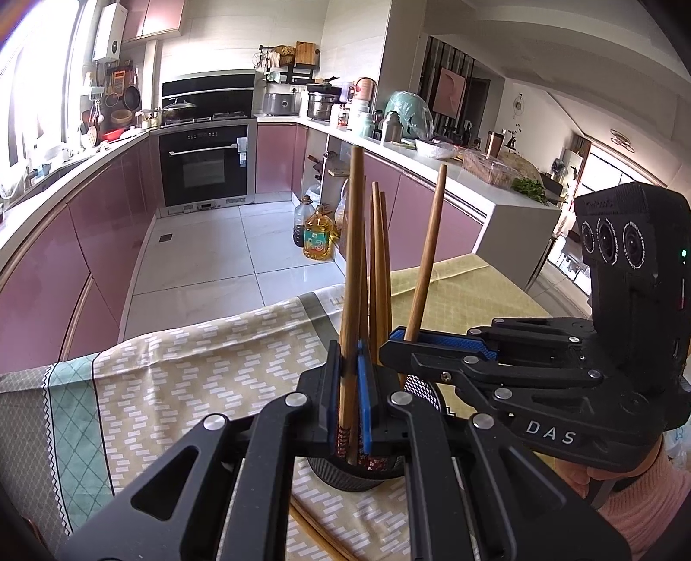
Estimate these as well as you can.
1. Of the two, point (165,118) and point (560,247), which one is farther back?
Point (560,247)
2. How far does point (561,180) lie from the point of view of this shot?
Approximately 4.47 metres
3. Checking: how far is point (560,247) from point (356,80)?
Approximately 4.13 metres
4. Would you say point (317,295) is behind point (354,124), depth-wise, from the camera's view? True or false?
False
